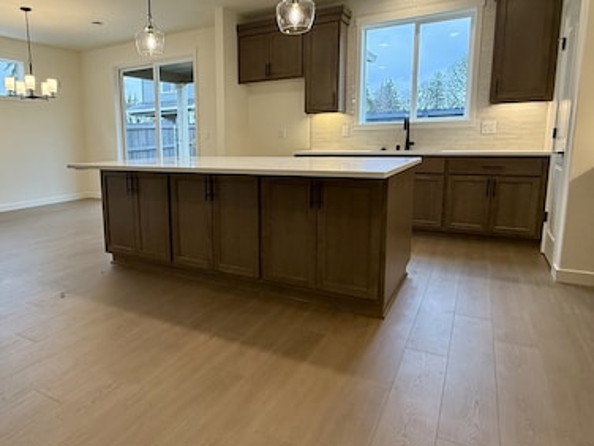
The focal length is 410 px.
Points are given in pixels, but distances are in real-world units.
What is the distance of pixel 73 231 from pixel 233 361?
361cm

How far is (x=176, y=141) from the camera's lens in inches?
263

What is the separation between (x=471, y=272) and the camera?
3554 mm

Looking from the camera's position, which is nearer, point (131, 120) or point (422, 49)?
point (422, 49)

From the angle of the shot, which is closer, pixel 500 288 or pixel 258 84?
pixel 500 288

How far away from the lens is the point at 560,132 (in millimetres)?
3852

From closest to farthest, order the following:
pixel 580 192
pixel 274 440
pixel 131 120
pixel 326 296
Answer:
pixel 274 440
pixel 326 296
pixel 580 192
pixel 131 120

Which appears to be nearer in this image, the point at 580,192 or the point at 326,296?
the point at 326,296

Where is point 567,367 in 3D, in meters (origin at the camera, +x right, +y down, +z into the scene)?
(1.24, 0.67, 2.23)

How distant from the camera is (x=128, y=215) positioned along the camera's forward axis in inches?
131

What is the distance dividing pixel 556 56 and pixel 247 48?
337cm

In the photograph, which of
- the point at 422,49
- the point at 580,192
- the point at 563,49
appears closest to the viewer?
the point at 580,192

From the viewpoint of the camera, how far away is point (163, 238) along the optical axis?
3172 millimetres

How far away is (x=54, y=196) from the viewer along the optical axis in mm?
6710

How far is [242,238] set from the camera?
2887mm

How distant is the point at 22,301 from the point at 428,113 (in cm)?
465

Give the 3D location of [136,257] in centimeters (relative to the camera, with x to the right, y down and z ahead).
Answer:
(-142, 29, 336)

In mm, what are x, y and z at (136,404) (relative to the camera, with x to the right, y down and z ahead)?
(-696, 766, 1675)

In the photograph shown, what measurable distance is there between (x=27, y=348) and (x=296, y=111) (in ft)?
14.5

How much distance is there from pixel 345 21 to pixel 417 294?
140 inches

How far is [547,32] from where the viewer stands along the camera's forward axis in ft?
13.8

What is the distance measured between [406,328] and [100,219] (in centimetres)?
454

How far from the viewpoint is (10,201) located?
5.94m
